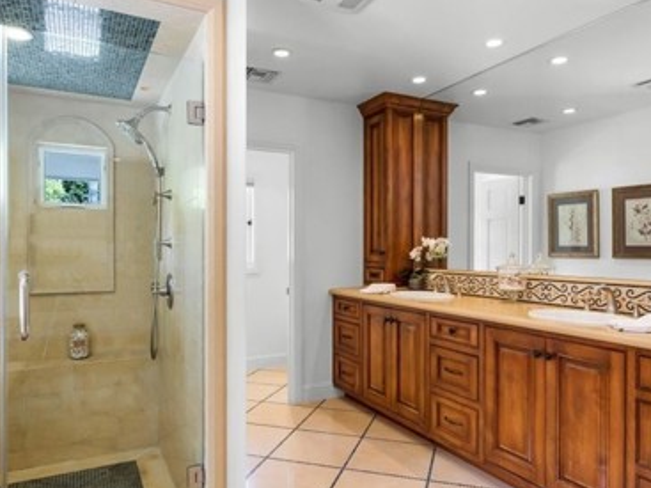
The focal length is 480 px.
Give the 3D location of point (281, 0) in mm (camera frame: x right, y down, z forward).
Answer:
(-224, -1238, 2471)

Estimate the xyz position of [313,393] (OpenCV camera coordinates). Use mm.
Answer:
(-100, 1251, 3989)

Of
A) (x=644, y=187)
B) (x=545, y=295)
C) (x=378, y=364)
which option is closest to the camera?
(x=644, y=187)

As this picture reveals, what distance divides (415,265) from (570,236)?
4.34 ft

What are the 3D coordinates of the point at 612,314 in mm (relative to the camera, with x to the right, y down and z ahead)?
(1405, 350, 2325)

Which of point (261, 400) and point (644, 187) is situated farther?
point (261, 400)

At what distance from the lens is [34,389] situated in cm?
276

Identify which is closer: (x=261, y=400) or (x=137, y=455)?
(x=137, y=455)

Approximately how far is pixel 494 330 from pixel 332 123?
2.35 metres

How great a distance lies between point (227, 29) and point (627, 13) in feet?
6.63

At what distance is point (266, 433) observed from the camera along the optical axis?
3.25m

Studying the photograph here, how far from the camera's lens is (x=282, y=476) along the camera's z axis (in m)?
2.63

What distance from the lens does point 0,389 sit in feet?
7.35

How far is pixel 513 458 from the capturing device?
93.4 inches

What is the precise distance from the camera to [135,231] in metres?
2.97

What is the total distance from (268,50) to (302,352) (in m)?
2.31

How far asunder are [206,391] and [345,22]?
2.06 metres

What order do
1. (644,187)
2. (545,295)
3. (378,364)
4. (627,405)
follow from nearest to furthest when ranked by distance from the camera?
(627,405)
(644,187)
(545,295)
(378,364)

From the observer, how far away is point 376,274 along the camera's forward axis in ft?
13.1

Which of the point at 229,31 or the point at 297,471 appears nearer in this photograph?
the point at 229,31

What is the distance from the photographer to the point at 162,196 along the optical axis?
2.80 metres

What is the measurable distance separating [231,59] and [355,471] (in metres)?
2.23

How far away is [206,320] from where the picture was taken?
1.97 metres
